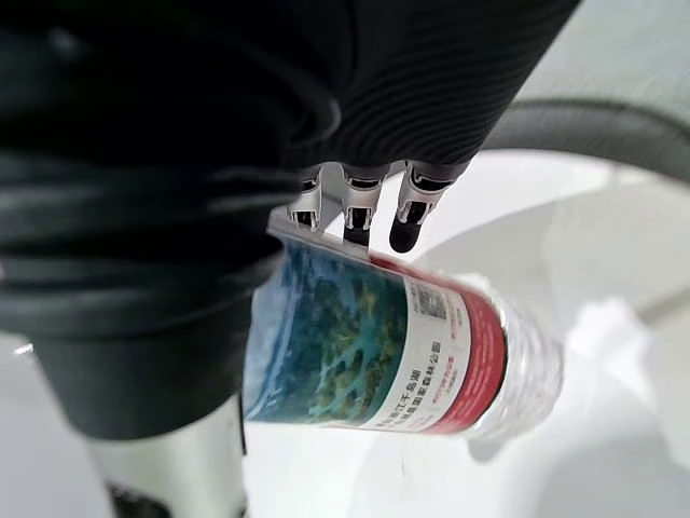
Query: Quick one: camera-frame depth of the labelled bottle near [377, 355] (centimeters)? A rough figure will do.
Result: 9 cm
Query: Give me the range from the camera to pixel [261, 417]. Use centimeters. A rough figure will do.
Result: 9 cm
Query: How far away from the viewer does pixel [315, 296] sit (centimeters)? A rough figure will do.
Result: 9 cm
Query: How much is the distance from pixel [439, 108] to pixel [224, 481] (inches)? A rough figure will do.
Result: 4 in
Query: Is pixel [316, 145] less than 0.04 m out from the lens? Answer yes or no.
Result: No
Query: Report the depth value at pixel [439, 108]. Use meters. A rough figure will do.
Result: 0.06 m
